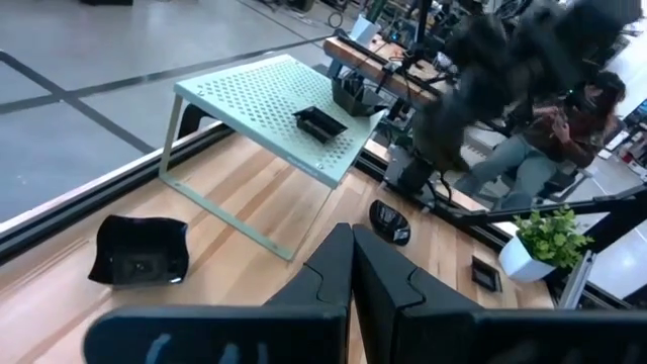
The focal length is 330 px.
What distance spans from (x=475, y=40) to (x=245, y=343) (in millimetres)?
410

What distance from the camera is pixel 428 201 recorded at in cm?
72.7

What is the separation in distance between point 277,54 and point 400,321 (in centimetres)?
412.7

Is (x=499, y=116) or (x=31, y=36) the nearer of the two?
(x=499, y=116)

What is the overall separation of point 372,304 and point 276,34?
4.823 metres

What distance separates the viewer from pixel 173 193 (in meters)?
0.465

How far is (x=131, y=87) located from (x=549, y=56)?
7.922 ft

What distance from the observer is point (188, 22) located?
11.295ft

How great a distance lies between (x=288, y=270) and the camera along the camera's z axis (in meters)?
0.450

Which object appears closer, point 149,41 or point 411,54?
point 411,54

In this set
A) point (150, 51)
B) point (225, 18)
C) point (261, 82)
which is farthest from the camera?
point (225, 18)

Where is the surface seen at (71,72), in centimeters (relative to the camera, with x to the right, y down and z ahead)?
(-157.1, -69.4, 199.8)

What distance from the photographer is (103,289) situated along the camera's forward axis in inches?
12.98

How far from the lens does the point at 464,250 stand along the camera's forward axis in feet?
2.230

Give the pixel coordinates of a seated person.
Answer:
[546, 131]

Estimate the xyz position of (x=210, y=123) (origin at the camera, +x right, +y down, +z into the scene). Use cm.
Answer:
(-21.5, -11.4, 61.0)

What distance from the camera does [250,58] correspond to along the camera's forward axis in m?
3.431

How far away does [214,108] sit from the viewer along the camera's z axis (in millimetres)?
389
